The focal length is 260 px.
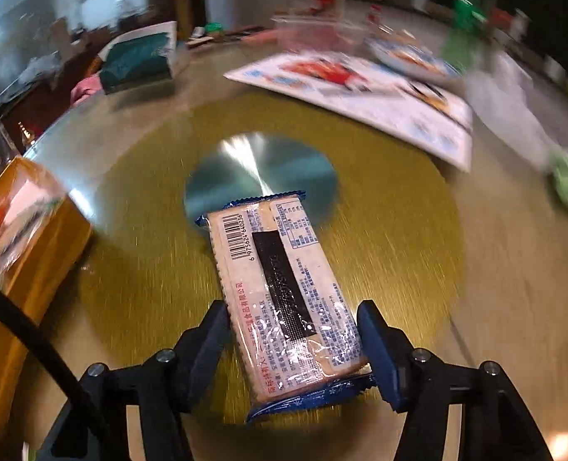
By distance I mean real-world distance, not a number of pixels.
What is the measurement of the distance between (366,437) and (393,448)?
2.1 cm

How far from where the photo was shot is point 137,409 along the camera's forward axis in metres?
0.117

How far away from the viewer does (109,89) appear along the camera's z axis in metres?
0.309

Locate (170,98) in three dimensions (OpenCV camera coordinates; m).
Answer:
(-0.179, -0.208, 0.335)

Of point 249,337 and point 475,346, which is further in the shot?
point 475,346

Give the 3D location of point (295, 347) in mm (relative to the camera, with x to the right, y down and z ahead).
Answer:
(4, 50, 101)

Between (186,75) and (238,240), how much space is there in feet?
1.371

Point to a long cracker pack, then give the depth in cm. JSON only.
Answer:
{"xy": [284, 285], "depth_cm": 11.9}

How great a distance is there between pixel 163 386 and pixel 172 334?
3.17 inches

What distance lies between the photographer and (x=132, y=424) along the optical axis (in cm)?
11.1

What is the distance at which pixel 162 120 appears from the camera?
0.297 meters

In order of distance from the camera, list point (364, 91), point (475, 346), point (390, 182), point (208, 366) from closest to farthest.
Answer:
point (208, 366)
point (475, 346)
point (390, 182)
point (364, 91)

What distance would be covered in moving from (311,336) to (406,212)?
0.123 meters

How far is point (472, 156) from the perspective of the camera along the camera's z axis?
9.31 inches

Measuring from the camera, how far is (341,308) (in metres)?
0.113

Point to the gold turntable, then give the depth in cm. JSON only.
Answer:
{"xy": [400, 215], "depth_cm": 17.3}

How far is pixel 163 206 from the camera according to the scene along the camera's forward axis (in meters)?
0.184

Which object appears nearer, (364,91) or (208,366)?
(208,366)

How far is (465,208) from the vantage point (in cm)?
19.9
